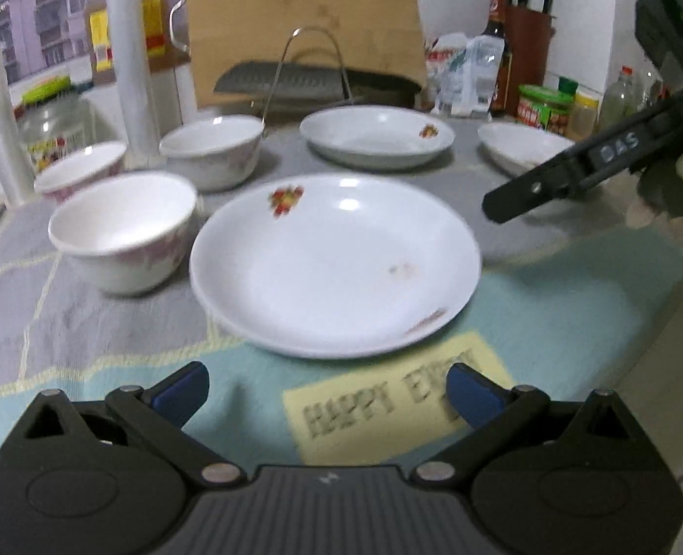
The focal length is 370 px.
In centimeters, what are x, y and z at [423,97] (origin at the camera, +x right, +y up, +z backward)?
(14.2, 30.5, -55.8)

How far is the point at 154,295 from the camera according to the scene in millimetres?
230

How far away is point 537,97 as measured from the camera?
0.48 metres

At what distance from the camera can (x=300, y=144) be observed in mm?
433

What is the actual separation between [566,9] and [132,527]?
841 mm

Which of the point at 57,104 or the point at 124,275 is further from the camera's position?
the point at 57,104

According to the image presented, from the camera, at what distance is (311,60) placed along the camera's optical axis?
438 millimetres

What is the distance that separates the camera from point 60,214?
0.21m

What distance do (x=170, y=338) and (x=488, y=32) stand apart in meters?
0.66

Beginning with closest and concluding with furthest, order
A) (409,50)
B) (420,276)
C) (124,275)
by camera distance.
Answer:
(124,275)
(420,276)
(409,50)

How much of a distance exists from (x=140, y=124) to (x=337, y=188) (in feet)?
1.00

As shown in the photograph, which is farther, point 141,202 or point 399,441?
point 141,202

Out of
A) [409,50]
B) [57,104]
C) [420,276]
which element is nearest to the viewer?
[420,276]

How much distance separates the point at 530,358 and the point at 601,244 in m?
0.18

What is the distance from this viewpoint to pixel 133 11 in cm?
30.1

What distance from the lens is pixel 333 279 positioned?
9.50 inches

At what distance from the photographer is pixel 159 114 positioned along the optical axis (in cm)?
46.1

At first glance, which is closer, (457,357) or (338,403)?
(338,403)

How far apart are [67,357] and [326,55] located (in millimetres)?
471

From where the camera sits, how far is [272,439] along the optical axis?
16.1cm

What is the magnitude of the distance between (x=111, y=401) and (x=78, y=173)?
35.4 centimetres

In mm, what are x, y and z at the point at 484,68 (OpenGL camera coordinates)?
(243, 349, -508)

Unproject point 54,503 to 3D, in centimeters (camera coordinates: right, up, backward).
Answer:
(-4.7, -3.8, -3.7)
